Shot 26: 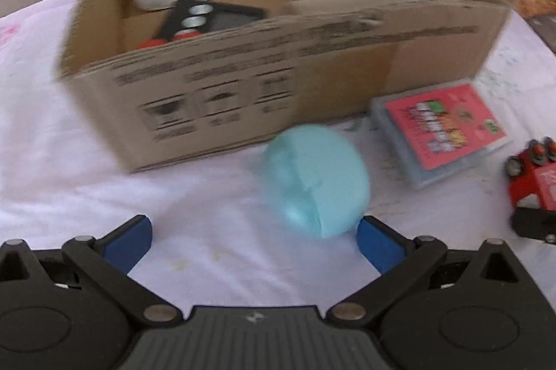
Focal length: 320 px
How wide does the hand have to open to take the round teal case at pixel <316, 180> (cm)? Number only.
4.6
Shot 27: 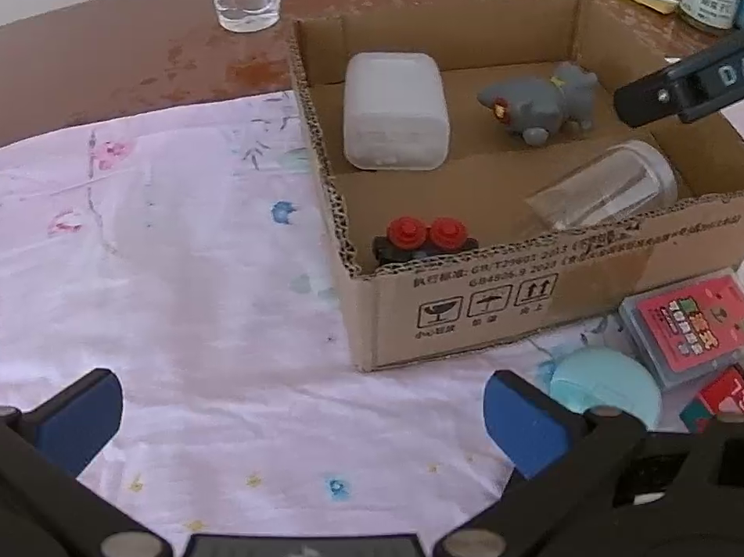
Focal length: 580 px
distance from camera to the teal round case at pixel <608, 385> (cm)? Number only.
23.9
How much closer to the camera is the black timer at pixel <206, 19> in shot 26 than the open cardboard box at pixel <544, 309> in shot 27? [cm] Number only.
6.7
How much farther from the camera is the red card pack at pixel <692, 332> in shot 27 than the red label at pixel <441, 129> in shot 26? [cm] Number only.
9.4
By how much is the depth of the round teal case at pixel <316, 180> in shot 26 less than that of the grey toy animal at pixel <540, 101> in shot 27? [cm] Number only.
20.4
